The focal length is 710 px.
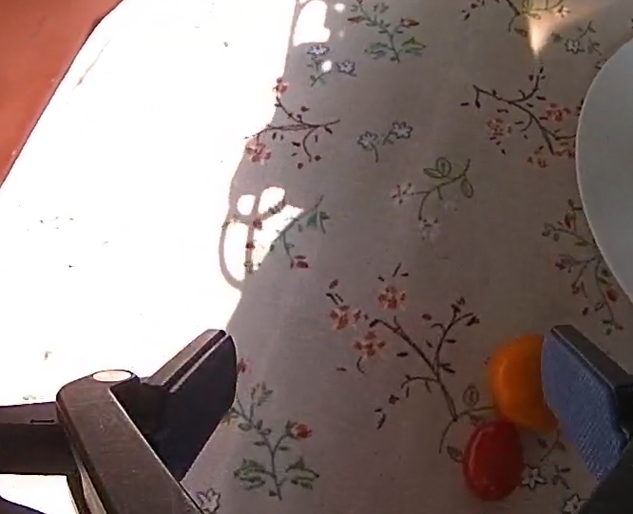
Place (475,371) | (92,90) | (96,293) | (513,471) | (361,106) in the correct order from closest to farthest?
(513,471), (475,371), (96,293), (361,106), (92,90)

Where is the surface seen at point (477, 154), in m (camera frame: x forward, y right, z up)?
(0.293, 0.068, 0.043)

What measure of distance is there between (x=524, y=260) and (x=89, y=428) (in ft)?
0.687

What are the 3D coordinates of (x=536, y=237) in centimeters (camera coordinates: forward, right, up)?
(27.2, 8.7, 0.7)

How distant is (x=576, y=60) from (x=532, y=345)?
0.157 m

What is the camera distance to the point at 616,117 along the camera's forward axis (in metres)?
0.277

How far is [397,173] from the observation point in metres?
0.295

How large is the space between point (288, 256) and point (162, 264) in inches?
2.08

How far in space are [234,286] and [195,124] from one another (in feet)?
0.285

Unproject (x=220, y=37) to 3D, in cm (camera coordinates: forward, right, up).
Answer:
(34.7, -5.0, 11.0)

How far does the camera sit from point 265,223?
292 millimetres

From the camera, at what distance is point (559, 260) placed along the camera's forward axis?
0.266 m

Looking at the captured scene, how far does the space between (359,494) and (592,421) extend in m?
0.134

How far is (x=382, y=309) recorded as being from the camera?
266 mm

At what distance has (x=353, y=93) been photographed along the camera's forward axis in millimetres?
318

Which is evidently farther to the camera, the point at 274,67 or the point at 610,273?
the point at 274,67

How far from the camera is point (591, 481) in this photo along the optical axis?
223 mm

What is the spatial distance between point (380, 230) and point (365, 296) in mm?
30

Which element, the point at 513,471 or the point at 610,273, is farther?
the point at 610,273

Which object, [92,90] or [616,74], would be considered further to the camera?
[92,90]

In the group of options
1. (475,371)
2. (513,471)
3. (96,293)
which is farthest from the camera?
(96,293)

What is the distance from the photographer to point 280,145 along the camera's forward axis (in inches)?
12.21

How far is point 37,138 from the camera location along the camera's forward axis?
1.084ft
